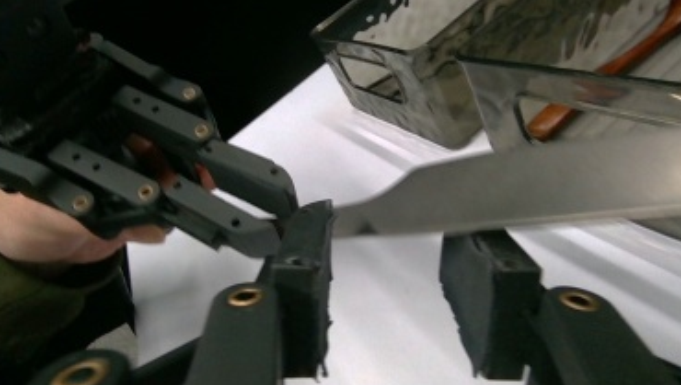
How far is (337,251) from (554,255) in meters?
0.125

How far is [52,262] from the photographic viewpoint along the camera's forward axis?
226 millimetres

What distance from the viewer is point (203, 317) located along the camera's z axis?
0.915 ft

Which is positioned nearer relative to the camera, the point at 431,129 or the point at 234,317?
the point at 234,317

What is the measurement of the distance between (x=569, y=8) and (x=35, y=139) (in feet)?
0.962

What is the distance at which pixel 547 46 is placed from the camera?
9.97 inches

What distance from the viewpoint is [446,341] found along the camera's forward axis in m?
0.176

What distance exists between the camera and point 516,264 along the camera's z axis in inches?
2.56

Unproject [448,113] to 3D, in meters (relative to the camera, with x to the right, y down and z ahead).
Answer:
(0.067, -0.049, 0.249)

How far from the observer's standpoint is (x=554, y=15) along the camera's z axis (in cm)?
24.8

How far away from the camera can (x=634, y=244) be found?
16.2 centimetres

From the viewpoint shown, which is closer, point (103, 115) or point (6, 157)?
point (6, 157)

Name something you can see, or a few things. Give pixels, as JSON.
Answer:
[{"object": "blade", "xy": [547, 179]}]

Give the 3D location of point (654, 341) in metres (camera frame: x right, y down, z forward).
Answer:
(0.111, 0.053, 0.137)

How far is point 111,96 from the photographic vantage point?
0.171 meters

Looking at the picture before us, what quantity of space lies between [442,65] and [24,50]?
0.636 ft

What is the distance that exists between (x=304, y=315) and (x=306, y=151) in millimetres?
302

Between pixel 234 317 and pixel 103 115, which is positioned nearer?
pixel 234 317
